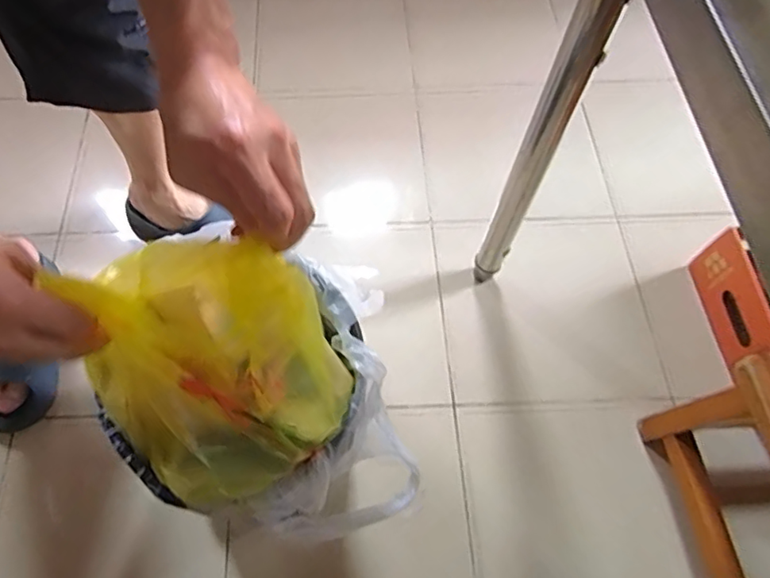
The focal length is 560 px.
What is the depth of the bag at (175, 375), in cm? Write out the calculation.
Endpoints: (144, 245), (270, 487)
Real size ~ 19.8 cm
Apparent size = sqrt((270 - 144)**2 + (487 - 245)**2) = 273 px
Distance = focal length * real size / apparent size = 560 * 19.8 / 273 = 40.6 cm
